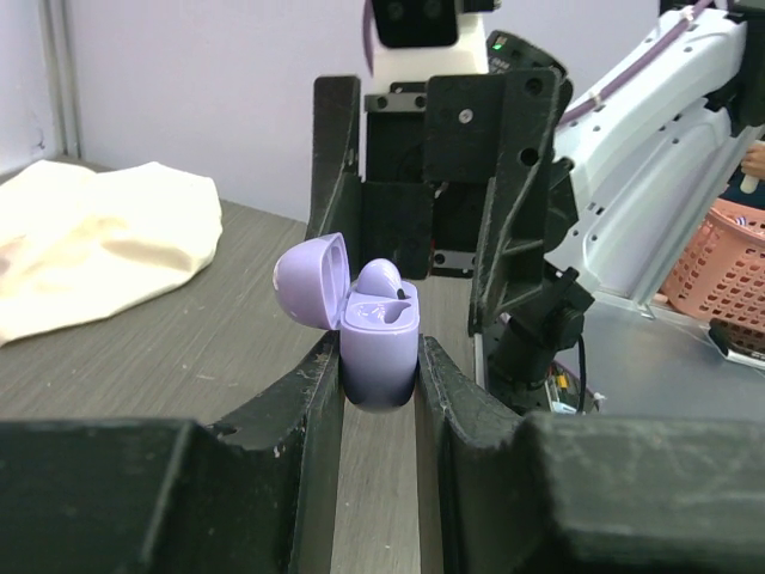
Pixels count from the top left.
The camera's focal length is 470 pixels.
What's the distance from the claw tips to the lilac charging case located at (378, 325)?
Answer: 3.5 cm
